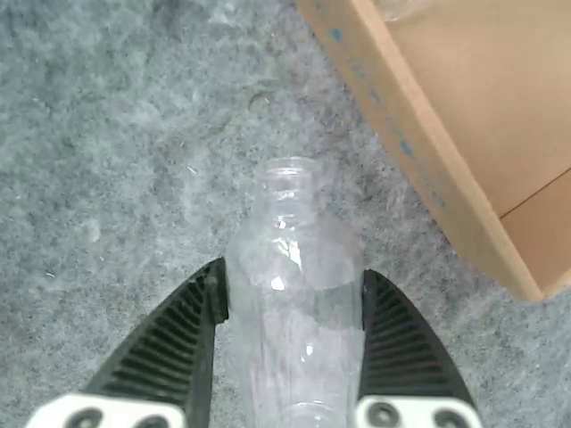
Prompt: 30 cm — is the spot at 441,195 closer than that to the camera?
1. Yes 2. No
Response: 1

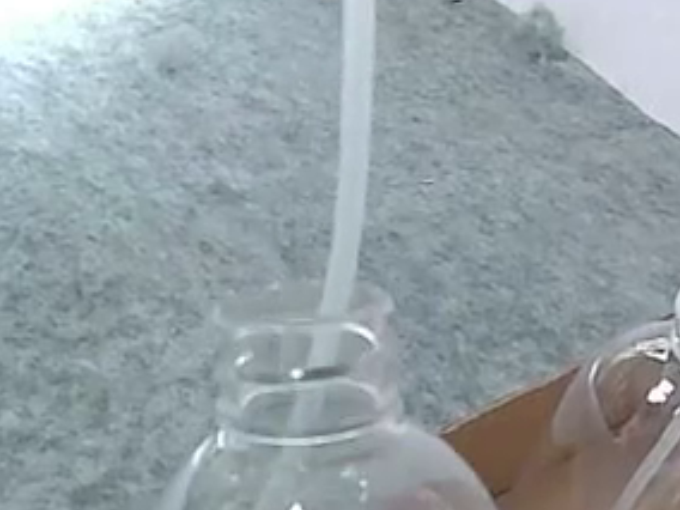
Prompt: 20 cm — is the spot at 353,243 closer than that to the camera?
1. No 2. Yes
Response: 1

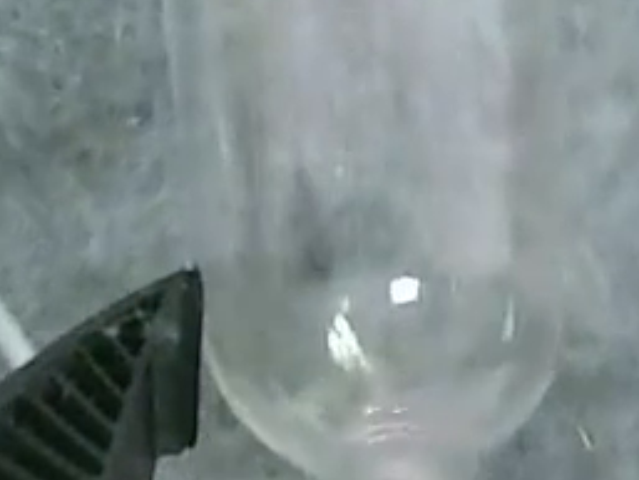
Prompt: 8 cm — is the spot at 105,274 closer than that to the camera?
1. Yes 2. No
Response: 2

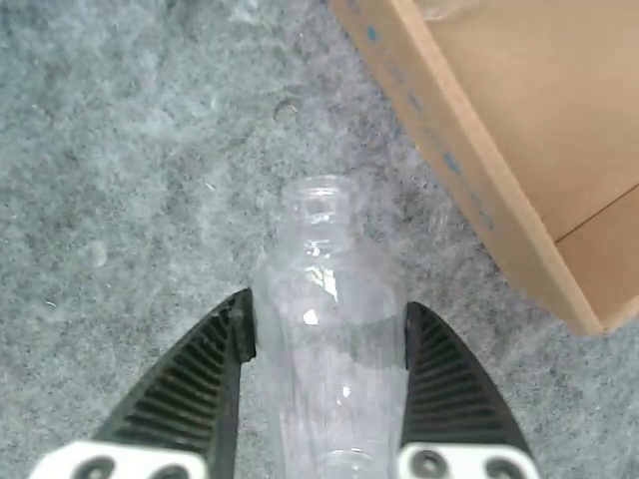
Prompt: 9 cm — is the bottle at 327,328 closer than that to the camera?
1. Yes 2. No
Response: 2

